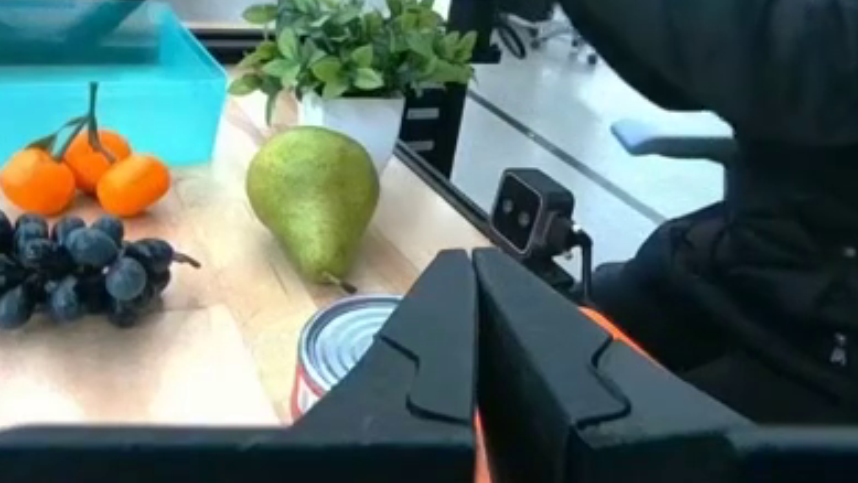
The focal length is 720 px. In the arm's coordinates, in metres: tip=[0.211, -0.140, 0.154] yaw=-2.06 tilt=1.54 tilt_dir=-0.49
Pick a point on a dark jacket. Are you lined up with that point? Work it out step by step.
Dark jacket: pixel (845, 34)
Where the gripper would land if it went straight down: below the picture
Gap right in the picture ≈ 0.255 m
Gap up in the picture ≈ 0.328 m
Picture right, in the arm's axes = (cos(yaw), sin(yaw)) = (cos(-2.06), sin(-2.06)) = (-0.470, -0.883)
Picture up, in the arm's axes = (-sin(yaw), cos(yaw)) = (0.883, -0.470)
Move = gap right * picture right + gap up * picture up = 0.255 * (-0.470, -0.883) + 0.328 * (0.883, -0.470) = (0.170, -0.379) m
Target = tip + move = (0.211, -0.140) + (0.170, -0.379) = (0.381, -0.519) m
Length of the move = sqrt(0.170^2 + (-0.379)^2) = 0.415 m
Lined up (within 0.02 m)? 0.415 >= 0.02, so no
